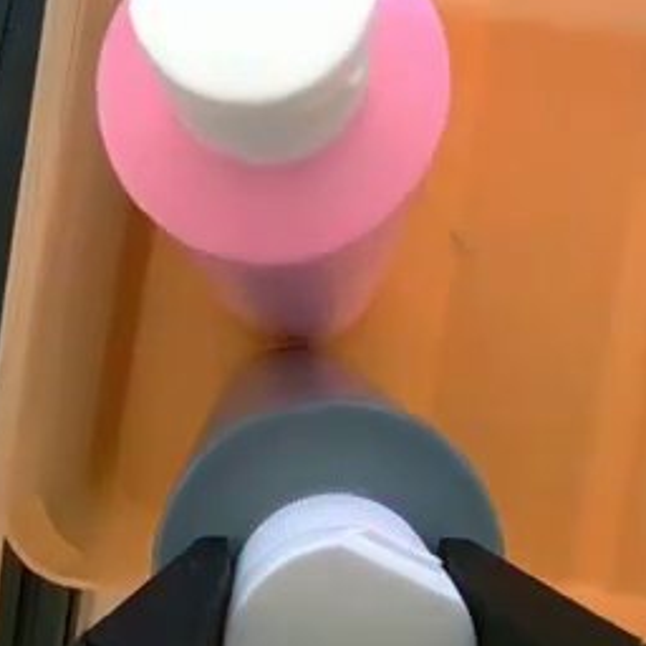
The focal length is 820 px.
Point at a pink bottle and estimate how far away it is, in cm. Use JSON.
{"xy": [273, 74], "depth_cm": 7.9}
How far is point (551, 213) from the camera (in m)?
0.234
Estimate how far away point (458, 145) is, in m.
0.235
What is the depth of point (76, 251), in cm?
21.6
